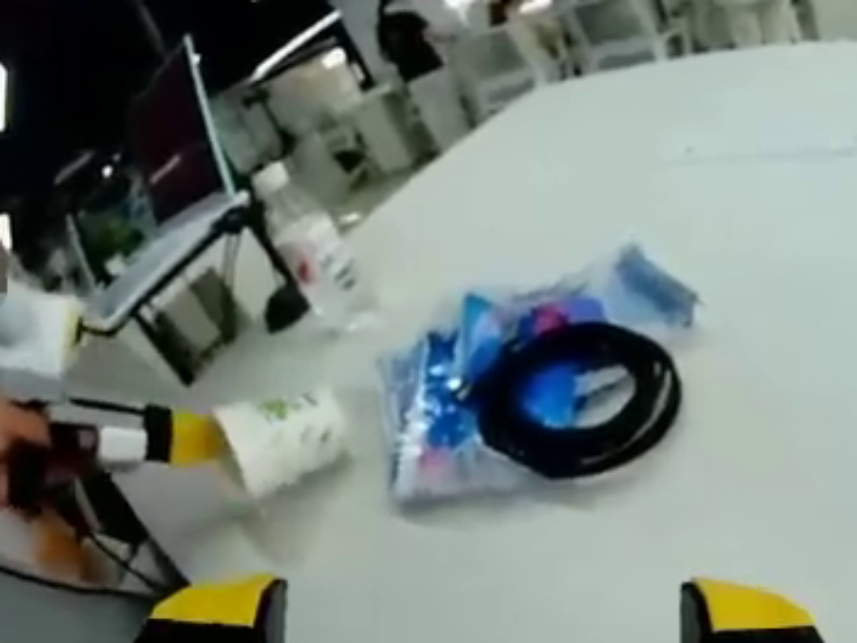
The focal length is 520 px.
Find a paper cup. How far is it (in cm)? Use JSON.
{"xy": [286, 439], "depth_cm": 30.8}
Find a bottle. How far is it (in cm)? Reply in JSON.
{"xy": [307, 237], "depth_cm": 44.4}
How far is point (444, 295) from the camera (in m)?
0.476
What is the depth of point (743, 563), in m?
0.178
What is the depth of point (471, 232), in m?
0.570
